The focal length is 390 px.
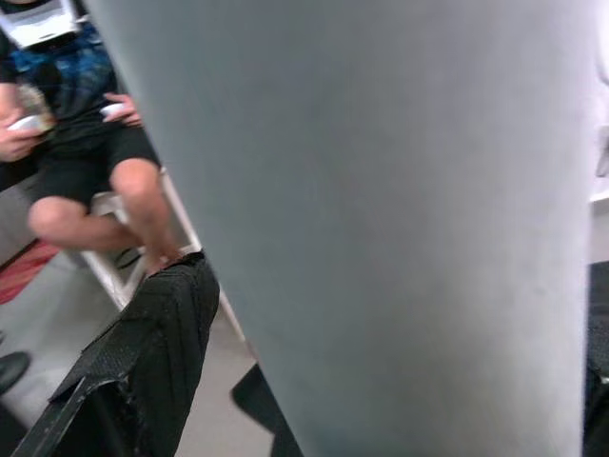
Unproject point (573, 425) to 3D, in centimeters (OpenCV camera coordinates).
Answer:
(4.2, 3.1, 6.0)

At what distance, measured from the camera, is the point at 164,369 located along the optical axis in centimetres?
6.8

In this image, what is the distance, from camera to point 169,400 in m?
0.070

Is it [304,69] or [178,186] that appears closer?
[304,69]

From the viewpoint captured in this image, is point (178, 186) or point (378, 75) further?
point (178, 186)

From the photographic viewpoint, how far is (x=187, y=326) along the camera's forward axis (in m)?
0.078

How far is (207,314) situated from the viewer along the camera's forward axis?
9.0cm

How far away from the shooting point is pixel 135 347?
63mm

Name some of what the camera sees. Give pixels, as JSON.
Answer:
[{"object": "person", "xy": [86, 143]}, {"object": "leg", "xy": [380, 228]}]

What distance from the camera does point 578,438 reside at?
61mm

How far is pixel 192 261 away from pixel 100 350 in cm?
3.5

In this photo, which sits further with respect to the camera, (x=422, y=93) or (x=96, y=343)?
(x=96, y=343)

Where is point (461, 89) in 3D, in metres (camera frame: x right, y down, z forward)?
(0.015, -0.013, 0.037)

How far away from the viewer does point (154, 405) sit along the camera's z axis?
6.6 centimetres

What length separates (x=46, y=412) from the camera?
58 millimetres
